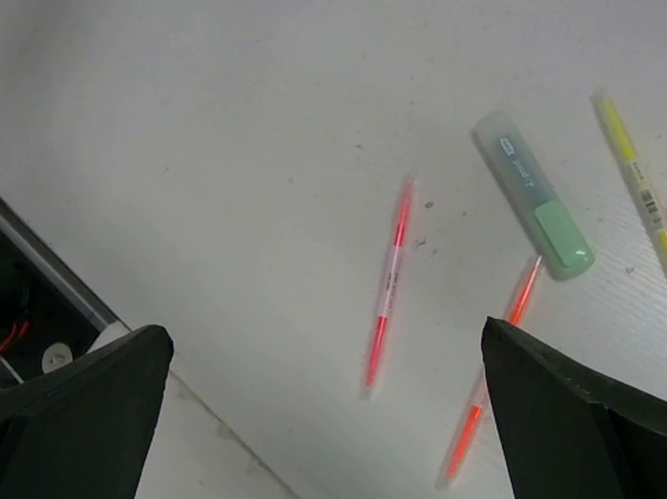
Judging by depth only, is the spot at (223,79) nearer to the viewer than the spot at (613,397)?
No.

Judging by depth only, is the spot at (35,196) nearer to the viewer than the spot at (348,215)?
No.

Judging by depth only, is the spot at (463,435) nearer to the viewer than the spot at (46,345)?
Yes.

